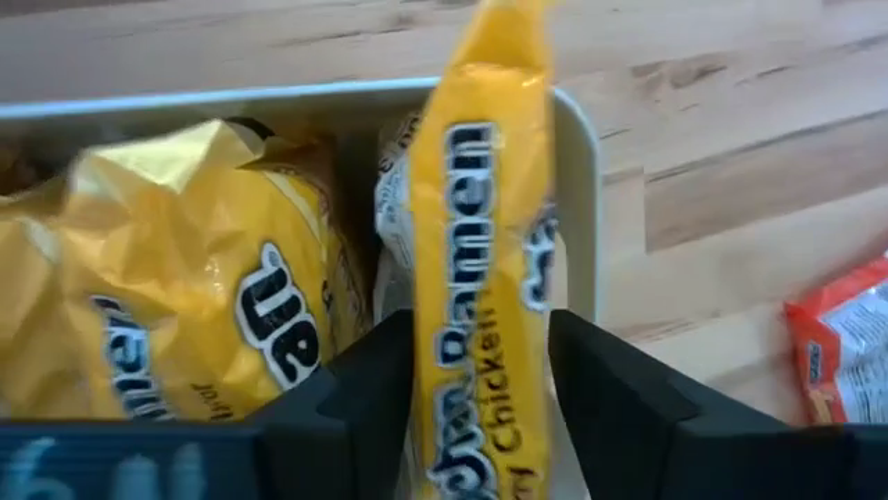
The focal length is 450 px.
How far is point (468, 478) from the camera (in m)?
0.085
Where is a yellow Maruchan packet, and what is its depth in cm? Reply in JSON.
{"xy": [483, 238], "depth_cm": 7.6}
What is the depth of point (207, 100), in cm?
9.5
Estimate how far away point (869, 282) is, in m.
0.246
